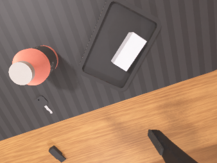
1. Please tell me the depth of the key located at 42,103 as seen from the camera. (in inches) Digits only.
13.8
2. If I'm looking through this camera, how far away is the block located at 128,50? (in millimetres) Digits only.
311
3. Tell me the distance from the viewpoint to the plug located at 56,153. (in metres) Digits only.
0.376
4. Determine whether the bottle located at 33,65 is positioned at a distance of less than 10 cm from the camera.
no
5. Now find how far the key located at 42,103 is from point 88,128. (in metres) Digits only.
0.123
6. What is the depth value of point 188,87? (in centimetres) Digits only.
38.9
